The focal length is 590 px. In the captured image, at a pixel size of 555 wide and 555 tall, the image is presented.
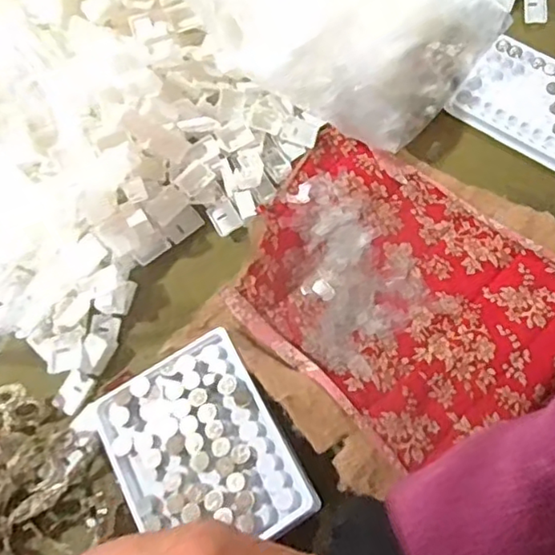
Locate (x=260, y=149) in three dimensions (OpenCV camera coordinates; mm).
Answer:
(-9, -104, 481)

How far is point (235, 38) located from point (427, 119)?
161 millimetres

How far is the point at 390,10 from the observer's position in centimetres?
41.6

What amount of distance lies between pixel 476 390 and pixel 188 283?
0.756 feet

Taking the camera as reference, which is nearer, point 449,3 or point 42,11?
point 449,3

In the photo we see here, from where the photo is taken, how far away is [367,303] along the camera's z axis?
0.423 m

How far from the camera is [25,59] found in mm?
488

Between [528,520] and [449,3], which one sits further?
[449,3]

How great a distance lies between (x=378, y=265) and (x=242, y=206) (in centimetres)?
11.5

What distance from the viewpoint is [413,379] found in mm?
396

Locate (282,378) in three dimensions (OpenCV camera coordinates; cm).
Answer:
(0.9, 6.5, 40.5)

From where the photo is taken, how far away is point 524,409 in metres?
0.378

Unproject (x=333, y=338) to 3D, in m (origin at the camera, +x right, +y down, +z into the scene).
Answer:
(0.043, 0.042, 0.422)

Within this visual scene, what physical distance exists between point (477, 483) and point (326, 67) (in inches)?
11.02

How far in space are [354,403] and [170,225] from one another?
200mm

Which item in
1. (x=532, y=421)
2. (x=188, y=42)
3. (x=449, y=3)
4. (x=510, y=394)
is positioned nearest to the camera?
(x=532, y=421)

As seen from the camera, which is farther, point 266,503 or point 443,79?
point 443,79

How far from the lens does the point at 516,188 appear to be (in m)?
0.434

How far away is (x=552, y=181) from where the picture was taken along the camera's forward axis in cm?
42.2

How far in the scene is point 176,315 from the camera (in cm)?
47.2

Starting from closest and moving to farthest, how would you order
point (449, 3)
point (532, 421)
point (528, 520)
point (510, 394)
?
point (528, 520) < point (532, 421) < point (510, 394) < point (449, 3)

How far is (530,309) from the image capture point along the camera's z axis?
1.279 feet

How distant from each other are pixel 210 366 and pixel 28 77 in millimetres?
262
